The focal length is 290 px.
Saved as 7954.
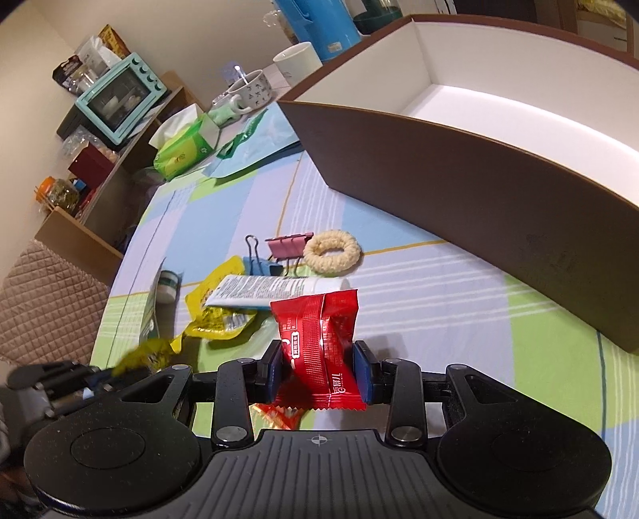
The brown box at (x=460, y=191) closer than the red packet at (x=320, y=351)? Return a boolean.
False
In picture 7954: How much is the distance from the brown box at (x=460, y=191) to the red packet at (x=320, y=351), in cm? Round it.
About 13cm.
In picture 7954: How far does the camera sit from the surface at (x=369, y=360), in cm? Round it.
About 11cm.
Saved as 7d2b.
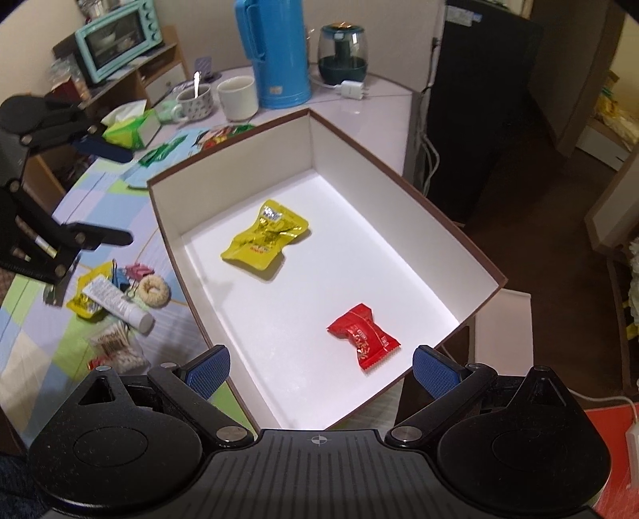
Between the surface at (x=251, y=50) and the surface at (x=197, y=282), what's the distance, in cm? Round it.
About 47cm.
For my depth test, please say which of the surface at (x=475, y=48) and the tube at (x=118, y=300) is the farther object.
The surface at (x=475, y=48).
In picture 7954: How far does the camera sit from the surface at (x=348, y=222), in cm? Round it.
About 29cm.
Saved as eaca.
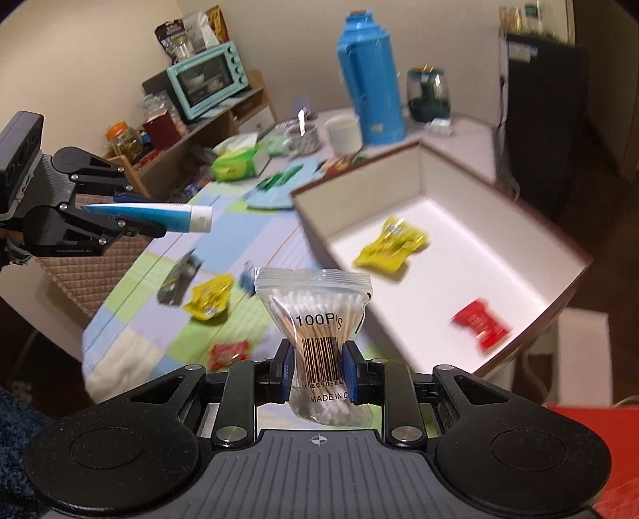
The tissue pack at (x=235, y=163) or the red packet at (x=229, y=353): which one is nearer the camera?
The red packet.
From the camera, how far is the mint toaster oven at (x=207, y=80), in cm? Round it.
About 118cm.
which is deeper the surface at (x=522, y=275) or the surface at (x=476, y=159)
The surface at (x=476, y=159).
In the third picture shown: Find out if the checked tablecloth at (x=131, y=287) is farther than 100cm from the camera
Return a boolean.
False
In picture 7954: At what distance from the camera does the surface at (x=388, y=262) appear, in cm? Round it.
About 25cm.
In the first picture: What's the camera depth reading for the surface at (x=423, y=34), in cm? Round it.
About 28cm.
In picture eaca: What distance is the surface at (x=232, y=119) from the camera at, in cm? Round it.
About 126cm.
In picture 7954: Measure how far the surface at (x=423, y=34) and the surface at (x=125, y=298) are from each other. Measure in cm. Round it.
About 60cm.
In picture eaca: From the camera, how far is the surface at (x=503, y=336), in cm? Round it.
About 32cm.
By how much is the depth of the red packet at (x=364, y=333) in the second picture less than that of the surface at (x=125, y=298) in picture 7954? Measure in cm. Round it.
11cm.
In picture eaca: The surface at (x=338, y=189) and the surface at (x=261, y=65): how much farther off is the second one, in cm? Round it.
About 82cm.
